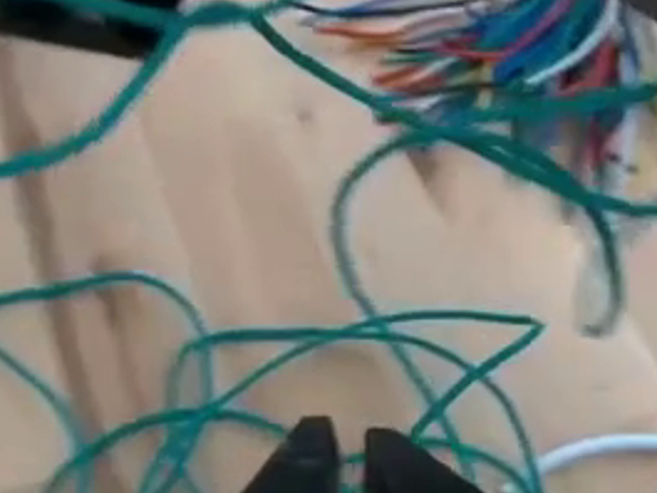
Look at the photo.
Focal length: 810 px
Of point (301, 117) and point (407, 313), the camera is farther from point (301, 117).
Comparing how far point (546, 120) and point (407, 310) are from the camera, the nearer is point (407, 310).
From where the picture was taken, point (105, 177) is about 25.6 centimetres away.
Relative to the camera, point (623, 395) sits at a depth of 24.5 centimetres.
